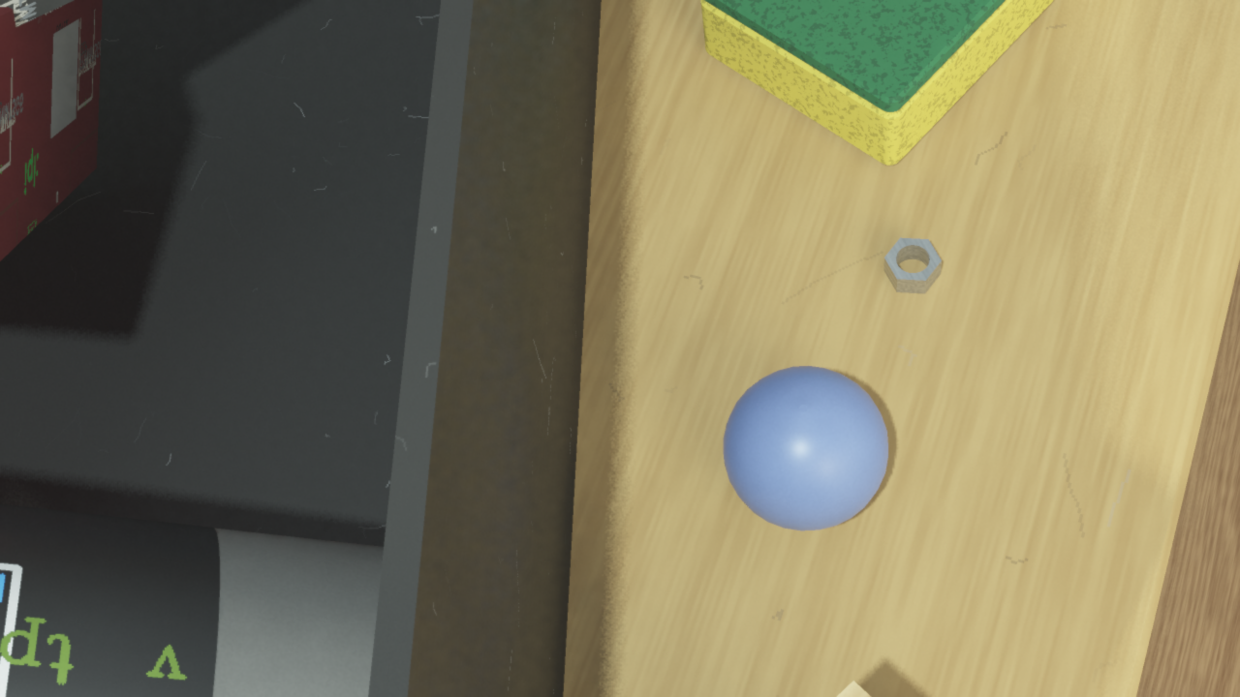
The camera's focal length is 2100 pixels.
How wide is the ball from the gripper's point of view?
My estimate is 0.039 m.
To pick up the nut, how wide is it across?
0.015 m wide.
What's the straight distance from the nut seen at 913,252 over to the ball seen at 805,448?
0.088 m
